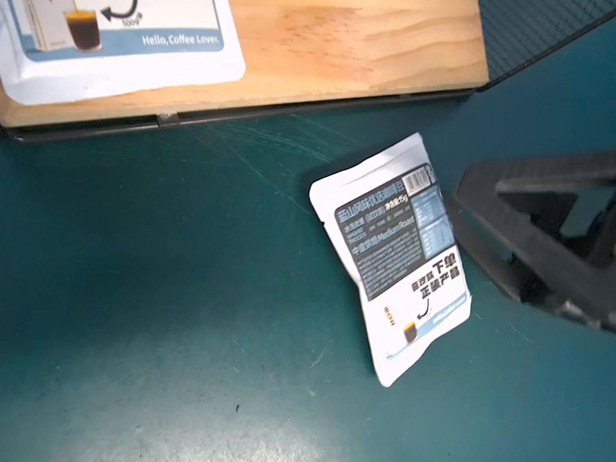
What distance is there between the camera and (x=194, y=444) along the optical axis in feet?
0.524

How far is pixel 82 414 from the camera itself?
0.452 feet

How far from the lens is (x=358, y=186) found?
0.215 meters

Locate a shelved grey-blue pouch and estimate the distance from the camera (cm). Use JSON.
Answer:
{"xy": [116, 19], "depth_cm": 14.5}

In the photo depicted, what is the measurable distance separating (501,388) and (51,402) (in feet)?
0.960

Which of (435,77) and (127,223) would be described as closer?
(127,223)

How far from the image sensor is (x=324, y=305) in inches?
7.99

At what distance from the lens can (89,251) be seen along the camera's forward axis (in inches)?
5.76

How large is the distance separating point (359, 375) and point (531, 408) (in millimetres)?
171

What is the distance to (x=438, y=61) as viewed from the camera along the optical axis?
24.5 centimetres

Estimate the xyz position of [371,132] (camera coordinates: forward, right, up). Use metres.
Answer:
(0.230, 0.036, 0.054)

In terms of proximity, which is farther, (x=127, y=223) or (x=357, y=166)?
(x=357, y=166)

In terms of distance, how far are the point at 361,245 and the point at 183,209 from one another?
0.101 m

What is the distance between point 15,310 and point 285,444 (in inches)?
5.72

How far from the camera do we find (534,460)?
286 millimetres

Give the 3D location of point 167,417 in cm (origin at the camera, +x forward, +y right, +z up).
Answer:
(15.4, -6.8, -8.4)

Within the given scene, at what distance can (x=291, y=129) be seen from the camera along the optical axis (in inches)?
7.97

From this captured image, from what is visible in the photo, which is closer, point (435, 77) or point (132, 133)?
point (132, 133)
